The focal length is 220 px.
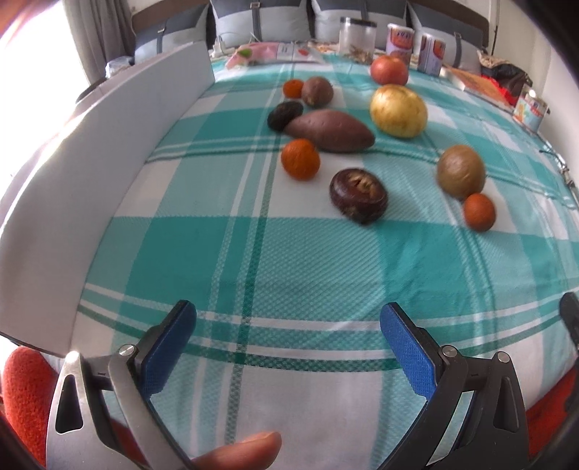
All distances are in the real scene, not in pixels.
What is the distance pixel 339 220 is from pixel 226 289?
88 mm

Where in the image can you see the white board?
(91, 163)

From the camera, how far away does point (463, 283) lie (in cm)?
11.6

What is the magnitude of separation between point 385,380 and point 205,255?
0.137 meters

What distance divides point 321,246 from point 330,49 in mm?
1049

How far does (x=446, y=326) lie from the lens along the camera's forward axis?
104mm

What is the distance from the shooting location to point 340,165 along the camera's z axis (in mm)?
182

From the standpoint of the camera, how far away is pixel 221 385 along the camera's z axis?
0.332 feet

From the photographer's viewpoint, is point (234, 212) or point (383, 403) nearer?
point (383, 403)

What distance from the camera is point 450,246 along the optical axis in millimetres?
132

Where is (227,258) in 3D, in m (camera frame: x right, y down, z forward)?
(-0.039, 0.012, 0.143)

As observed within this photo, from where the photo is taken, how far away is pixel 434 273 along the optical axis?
0.404ft

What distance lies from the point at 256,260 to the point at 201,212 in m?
0.065

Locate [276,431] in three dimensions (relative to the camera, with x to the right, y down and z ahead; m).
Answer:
(-0.006, 0.102, 0.086)

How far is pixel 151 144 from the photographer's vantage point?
0.221 metres

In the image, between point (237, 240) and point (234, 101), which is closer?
point (237, 240)

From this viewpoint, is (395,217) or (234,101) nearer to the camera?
(395,217)

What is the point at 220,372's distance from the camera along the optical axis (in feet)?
0.346
